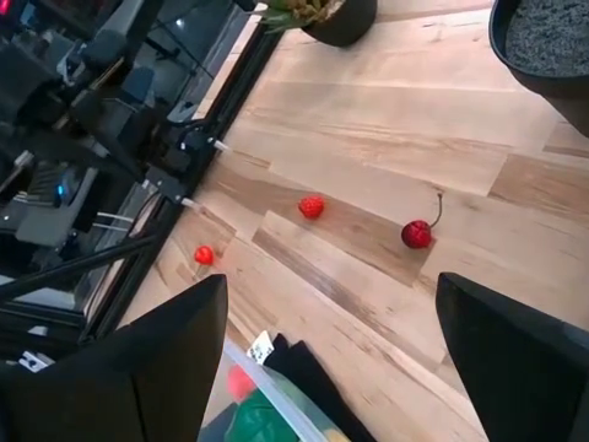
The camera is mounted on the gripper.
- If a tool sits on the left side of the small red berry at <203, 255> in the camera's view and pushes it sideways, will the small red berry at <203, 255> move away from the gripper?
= no
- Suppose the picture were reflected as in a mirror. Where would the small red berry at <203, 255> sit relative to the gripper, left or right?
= right
